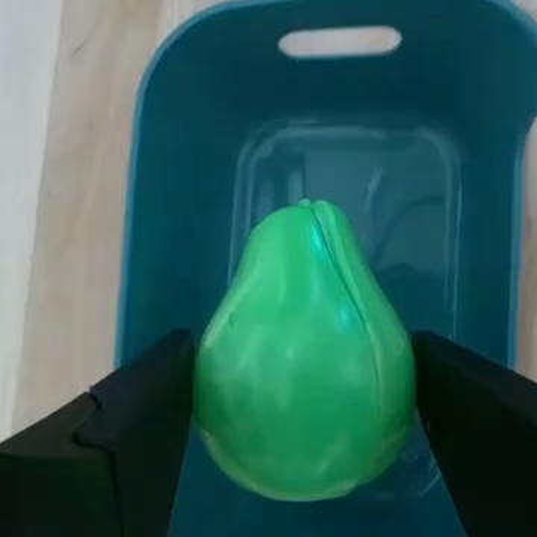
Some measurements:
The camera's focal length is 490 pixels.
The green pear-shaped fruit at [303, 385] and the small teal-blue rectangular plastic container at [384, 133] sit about 10.7 cm from each other.
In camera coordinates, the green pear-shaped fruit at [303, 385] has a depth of 9.0 cm.
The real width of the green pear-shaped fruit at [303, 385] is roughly 4.5 cm.
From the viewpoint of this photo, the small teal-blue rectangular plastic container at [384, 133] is 16.5 cm away.
